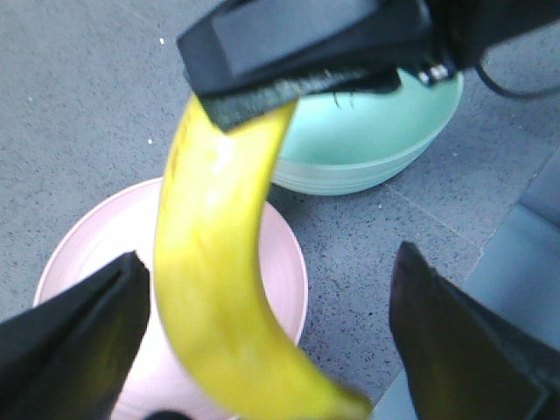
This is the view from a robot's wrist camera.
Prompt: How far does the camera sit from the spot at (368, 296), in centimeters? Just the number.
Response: 33.2

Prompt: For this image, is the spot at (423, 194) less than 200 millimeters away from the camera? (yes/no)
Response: no

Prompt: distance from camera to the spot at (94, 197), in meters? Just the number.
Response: 0.387

